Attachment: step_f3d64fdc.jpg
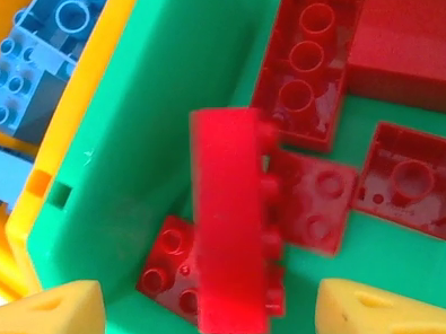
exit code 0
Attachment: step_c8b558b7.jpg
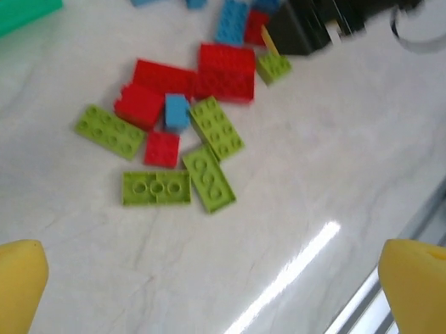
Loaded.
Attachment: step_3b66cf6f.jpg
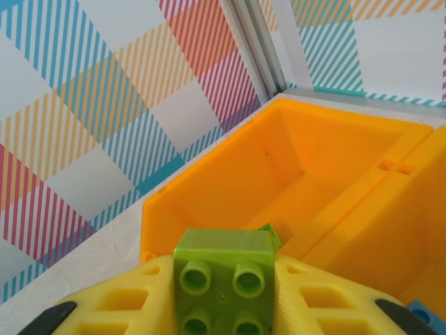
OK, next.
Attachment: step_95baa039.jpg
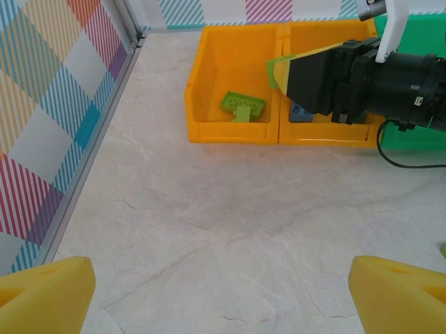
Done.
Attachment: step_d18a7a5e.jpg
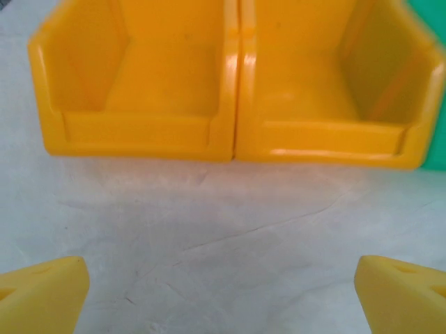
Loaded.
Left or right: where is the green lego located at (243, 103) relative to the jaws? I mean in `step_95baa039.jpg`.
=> Right.
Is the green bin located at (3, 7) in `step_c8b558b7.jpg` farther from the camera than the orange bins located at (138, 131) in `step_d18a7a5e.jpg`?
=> Yep.
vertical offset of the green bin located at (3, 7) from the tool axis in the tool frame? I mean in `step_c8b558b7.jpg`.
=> Up by 41 mm.
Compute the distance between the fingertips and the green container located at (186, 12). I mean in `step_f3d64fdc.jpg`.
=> 88 mm.
